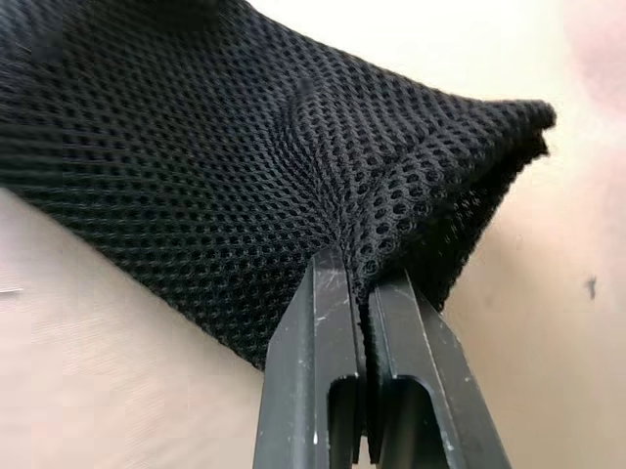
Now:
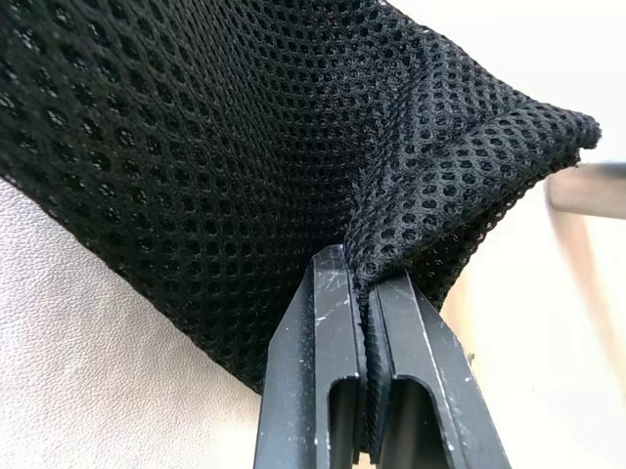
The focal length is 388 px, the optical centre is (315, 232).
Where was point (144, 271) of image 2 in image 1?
on the gripper
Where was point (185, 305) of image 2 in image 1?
on the gripper
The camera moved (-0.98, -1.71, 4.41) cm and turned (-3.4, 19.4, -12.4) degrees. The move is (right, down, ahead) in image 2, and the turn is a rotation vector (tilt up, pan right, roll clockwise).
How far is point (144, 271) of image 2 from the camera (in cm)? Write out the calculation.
Match in image 1: it moves with the camera, so can't triangulate
Estimated depth ~ 7.1 cm
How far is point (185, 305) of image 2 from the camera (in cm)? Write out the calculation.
Match in image 1: it moves with the camera, so can't triangulate
Estimated depth ~ 7.8 cm
